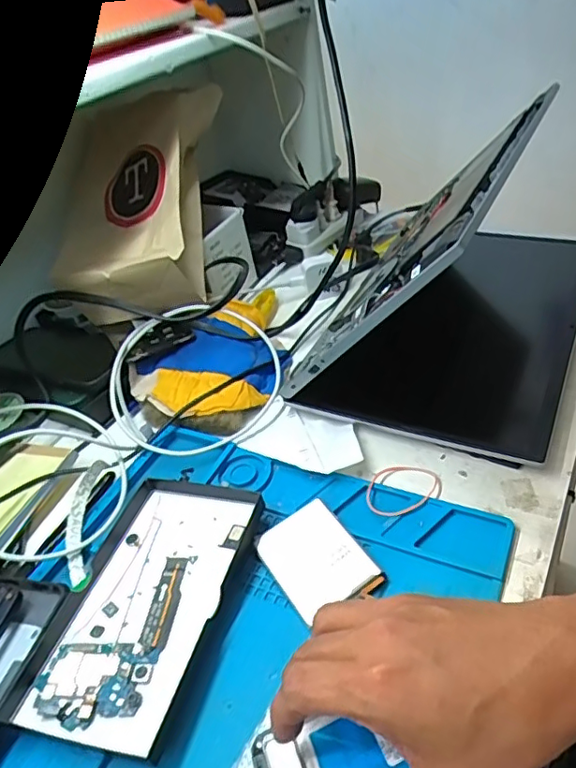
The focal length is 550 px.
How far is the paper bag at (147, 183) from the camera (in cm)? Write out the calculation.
Endpoints: (157, 91), (157, 311)
True size ~ 23.4 cm
Apparent size = 311 - 91 = 220 px
Distance = focal length * true size / apparent size = 550 * 23.4 / 220 = 58.5 cm
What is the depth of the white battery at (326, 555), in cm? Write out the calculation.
Endpoints: (287, 517), (344, 600)
True size ~ 7.2 cm
Apparent size = sqrt((344 - 287)**2 + (600 - 517)**2) = 101 px
Distance = focal length * true size / apparent size = 550 * 7.2 / 101 = 39.2 cm
